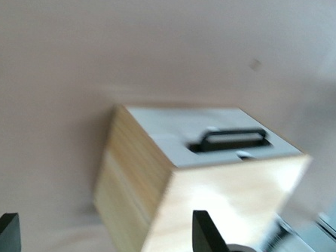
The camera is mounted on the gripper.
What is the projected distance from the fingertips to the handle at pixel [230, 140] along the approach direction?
354 mm.
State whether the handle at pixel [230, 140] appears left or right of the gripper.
Right.
